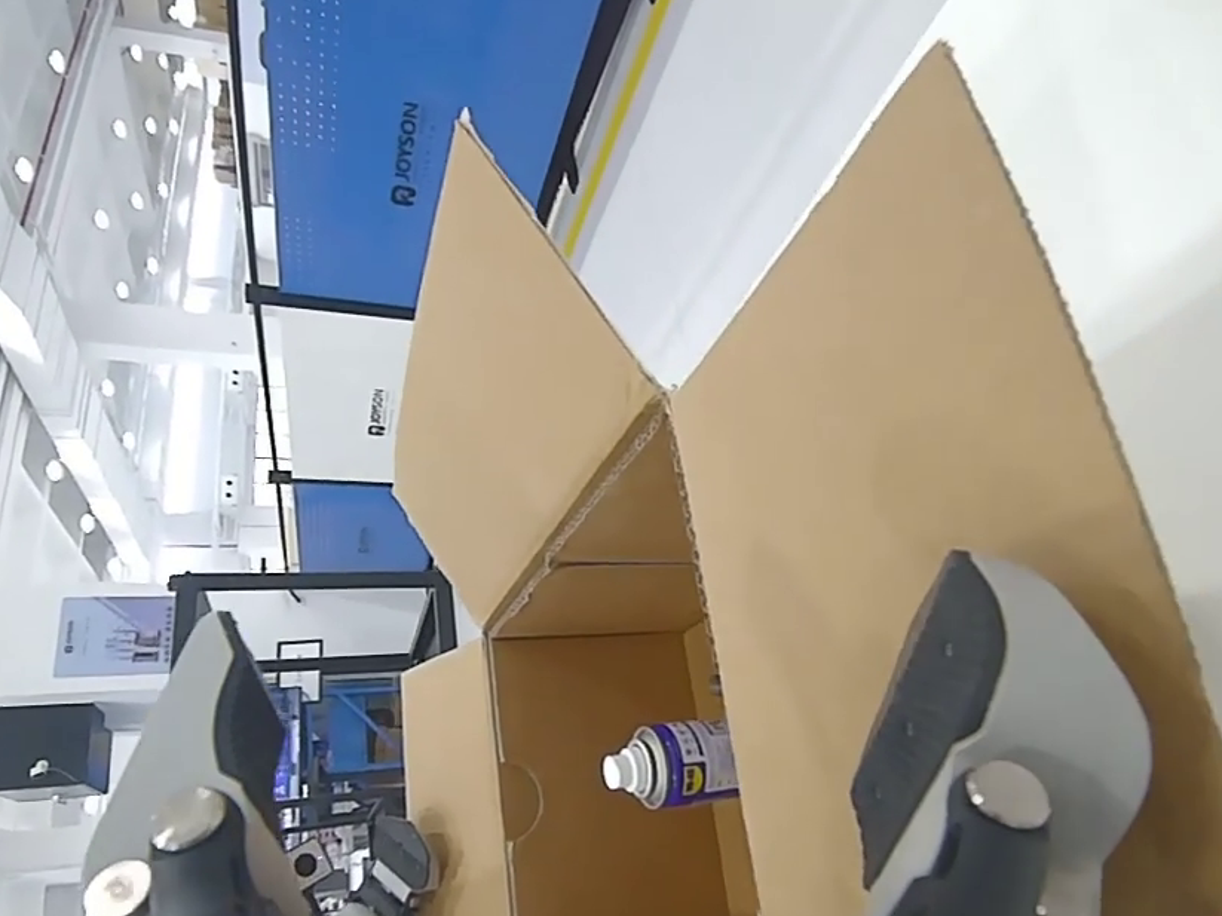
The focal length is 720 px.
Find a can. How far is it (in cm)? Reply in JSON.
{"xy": [676, 765], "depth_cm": 37.3}
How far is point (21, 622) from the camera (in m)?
2.841
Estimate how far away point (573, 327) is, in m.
0.244
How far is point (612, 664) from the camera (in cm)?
50.6
